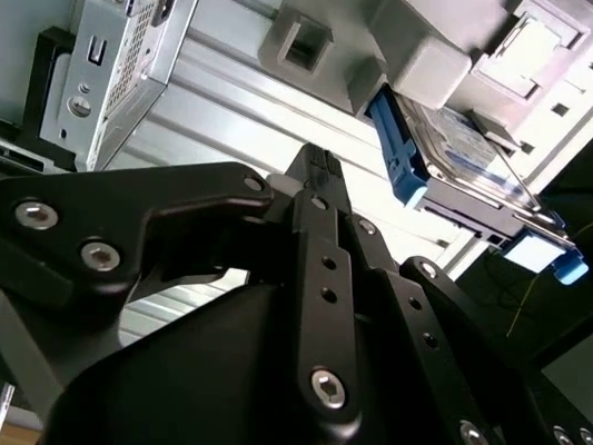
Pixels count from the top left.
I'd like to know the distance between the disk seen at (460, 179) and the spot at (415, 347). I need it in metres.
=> 0.169 metres
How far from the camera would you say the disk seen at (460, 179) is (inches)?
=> 9.1 inches
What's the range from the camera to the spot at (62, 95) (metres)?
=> 0.179 metres
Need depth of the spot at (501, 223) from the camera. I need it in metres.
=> 0.237 metres
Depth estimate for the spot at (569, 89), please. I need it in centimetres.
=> 35.1 centimetres
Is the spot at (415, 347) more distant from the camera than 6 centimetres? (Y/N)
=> Y
